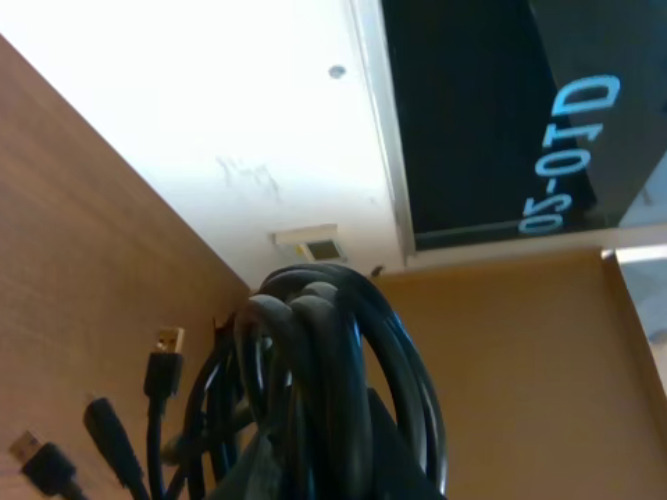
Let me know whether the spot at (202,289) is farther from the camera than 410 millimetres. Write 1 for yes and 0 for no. 1
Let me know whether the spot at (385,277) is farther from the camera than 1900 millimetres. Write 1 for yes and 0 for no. 0
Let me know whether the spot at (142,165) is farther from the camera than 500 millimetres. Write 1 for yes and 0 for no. 1
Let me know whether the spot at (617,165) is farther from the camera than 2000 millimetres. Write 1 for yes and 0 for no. 0
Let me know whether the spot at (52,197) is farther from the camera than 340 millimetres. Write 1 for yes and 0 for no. 1
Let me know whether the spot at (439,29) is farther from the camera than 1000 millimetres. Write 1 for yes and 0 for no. 0
